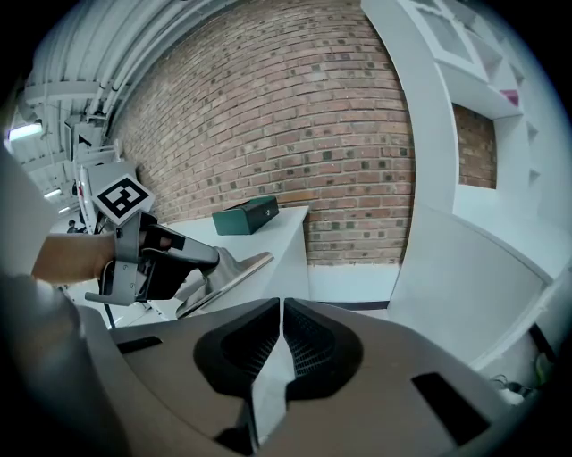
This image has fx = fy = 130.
depth of the spot at column 331, row 138
Reply in plain English.
Estimated at 53.5 cm.
Depth ordering question: the spot at column 208, row 173 in front of the spot at column 377, row 226 relative to the camera?
no
Is the spot at column 312, row 262 less than 100 cm away from where the picture was taken?
yes
How far is the spot at column 363, row 150 from where the picture was taken? Reply in plain English.
Close to 51.6 cm.
is the camera less than 45 cm away from the spot at column 178, row 123
no
Distance from the spot at column 178, row 123 to the spot at column 377, row 226? Reply in plain English.
Close to 145.8 cm.
